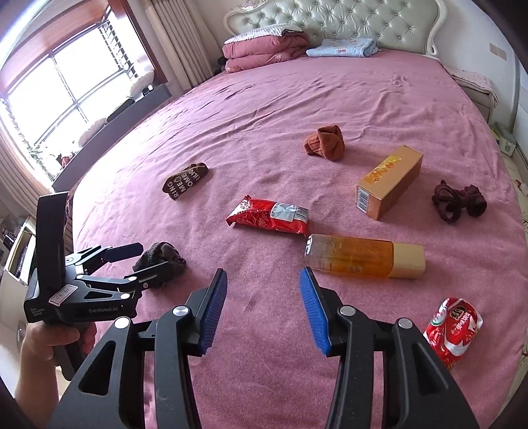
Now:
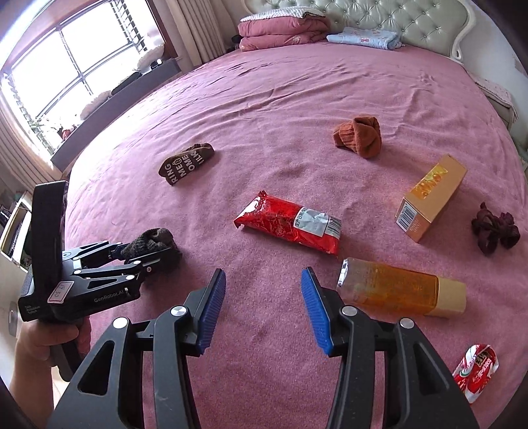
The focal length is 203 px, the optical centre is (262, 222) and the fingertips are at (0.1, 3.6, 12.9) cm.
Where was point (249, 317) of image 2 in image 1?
[241, 291]
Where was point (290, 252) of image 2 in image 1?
[271, 238]
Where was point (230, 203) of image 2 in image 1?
[223, 208]
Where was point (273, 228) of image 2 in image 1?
[256, 221]
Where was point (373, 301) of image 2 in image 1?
[336, 267]
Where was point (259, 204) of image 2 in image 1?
[244, 204]
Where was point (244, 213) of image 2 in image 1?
[233, 213]
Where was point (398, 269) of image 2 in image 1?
[355, 238]
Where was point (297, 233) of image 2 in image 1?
[274, 222]
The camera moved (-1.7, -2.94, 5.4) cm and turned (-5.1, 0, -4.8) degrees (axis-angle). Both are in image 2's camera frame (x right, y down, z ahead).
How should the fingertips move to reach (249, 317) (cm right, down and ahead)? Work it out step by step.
Same point in image 1: (241, 291)
Lens distortion: too large to triangulate
Depth ≈ 16.2 cm
Right of the camera ≈ -1.1 cm
Down from the camera ≈ 8.3 cm
From the fingertips = (right, down, depth) - fingertips = (-1.1, 8.3, 16.2) - (0.1, 3.6, 12.9) = (-1.2, 4.7, 3.3) cm
Would closing now pinch that exact spot? no
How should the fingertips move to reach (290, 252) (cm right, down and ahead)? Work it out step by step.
Same point in image 1: (271, 238)
Lens distortion: small
Without the rotation = (271, 238) rotated by (5.1, 0, 4.8) degrees = (270, 221)
Shift in y = 221 - 252 = -31 px
Pixels from centre = 221 - 222 = -1 px
Depth = (focal length × move down - pixels from centre × move ahead) / shift = (203 × (-2.94) - (-1) × 5.4) / (-31) = (-596.82 - (-5.4)) / (-31) = -591.42 / (-31) = 19.1 cm
Right of the camera = (x - centre x) × depth / focal length = (290 - 262) × 19.1 / 203 = 2.6 cm
Down from the camera = (y - centre y) × depth / focal length = (252 - 222) × 19.1 / 203 = 2.8 cm
From the fingertips = (right, down, depth) - fingertips = (2.6, 2.8, 19.1) - (0.1, 3.6, 12.9) = (2.5, -0.8, 6.2) cm
Would closing now pinch that exact spot? no
